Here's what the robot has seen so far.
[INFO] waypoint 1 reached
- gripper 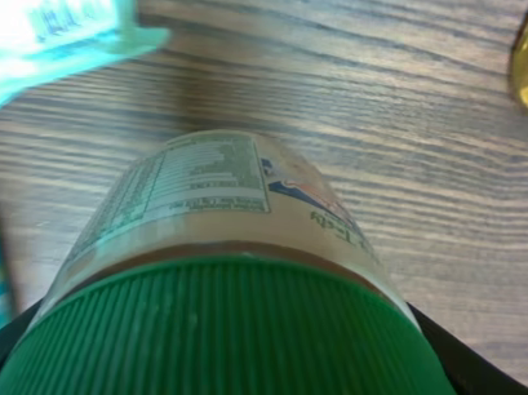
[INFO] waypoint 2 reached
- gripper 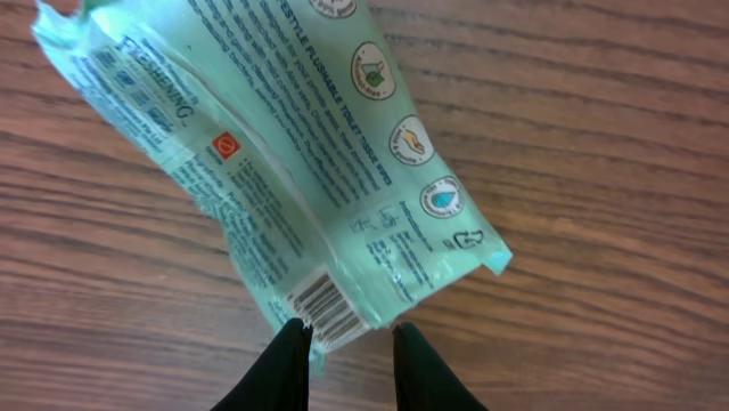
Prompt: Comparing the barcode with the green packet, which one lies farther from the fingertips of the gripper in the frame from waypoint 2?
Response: The green packet

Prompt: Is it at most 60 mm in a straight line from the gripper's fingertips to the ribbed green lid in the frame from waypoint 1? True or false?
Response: True

